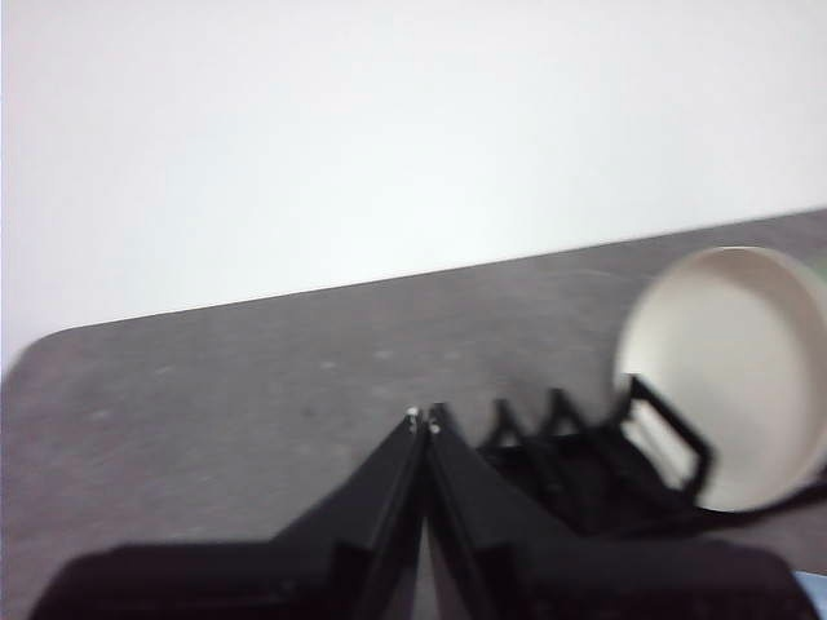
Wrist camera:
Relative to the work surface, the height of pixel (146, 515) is 0.0 centimetres.
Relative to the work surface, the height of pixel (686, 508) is 2.5 centimetres.
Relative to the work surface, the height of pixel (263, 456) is 0.0 centimetres.
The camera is 37.6 centimetres above the work surface.
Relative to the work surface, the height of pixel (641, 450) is 2.2 centimetres.
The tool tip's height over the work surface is 28.7 centimetres.
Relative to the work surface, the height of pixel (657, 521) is 2.1 centimetres.
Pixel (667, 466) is 2.0 centimetres above the work surface.
